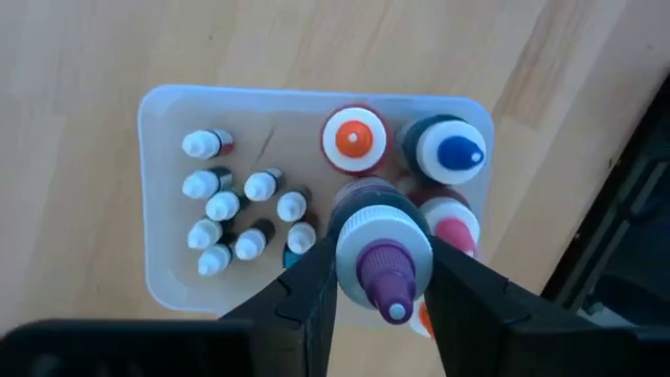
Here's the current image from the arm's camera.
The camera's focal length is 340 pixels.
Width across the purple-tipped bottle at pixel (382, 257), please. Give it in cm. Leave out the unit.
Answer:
1.3
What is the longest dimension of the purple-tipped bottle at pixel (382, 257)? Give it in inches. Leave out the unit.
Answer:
0.8
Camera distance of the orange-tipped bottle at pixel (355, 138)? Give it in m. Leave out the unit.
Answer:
0.134
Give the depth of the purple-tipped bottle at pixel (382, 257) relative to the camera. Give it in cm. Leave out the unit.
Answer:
8.7
